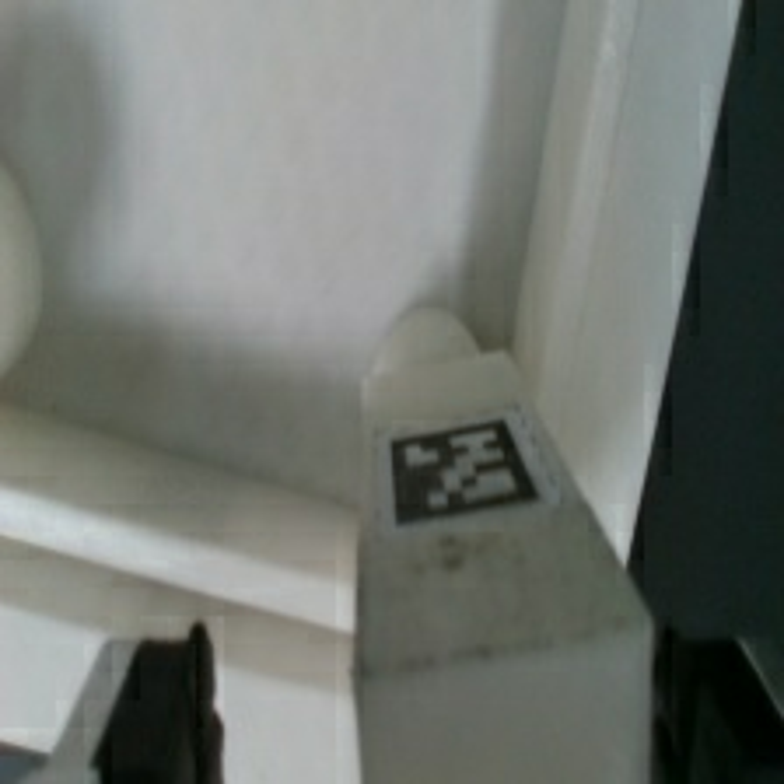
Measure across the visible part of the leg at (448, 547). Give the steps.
Physical size ≈ 3.1 cm
Endpoints: (362, 547), (607, 547)
Apparent size = 607 − 362 = 245 px
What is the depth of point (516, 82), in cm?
13.3
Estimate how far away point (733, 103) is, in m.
0.14
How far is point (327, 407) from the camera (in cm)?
14.1
